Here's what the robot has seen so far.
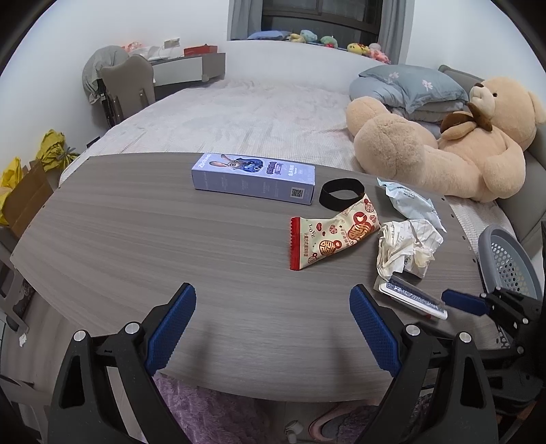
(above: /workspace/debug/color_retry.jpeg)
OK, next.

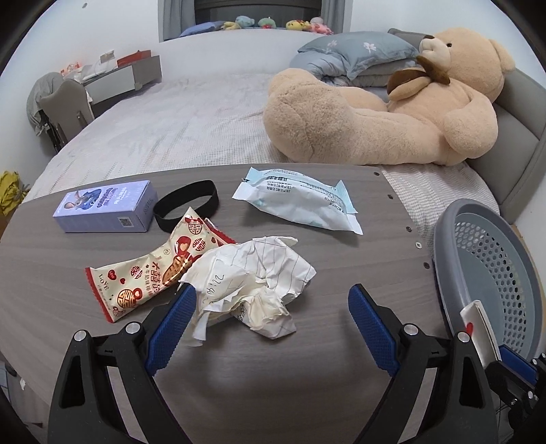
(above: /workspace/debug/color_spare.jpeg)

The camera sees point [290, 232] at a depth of 18.6 cm.
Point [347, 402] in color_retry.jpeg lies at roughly 11.3 cm from the camera.
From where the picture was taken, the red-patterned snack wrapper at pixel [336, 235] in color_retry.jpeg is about 19.4 cm away.
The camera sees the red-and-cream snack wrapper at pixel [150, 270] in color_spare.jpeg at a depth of 13.1 cm.
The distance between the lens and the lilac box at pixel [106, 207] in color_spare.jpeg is 15.6 cm.
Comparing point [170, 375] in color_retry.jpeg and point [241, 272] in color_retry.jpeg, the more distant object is point [241, 272] in color_retry.jpeg.
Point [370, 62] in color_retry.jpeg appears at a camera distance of 113.5 cm.
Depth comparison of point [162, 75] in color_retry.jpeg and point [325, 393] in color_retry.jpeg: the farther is point [162, 75] in color_retry.jpeg.
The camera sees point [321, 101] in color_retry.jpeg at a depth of 105.1 cm.
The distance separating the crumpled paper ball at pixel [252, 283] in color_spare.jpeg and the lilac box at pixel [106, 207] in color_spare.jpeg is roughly 16.5 cm.
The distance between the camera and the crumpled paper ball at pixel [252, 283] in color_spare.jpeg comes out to 11.8 cm.
